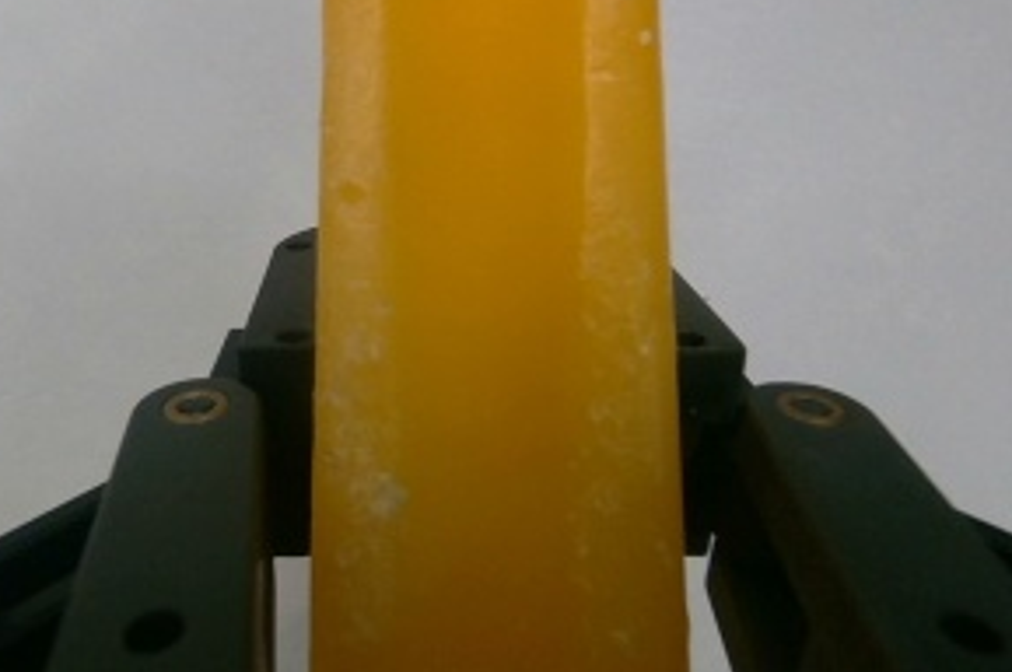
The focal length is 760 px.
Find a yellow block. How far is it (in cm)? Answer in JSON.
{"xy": [498, 617], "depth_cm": 6.9}
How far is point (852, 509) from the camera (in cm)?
6.3
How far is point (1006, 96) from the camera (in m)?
0.219
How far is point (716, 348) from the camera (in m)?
0.082
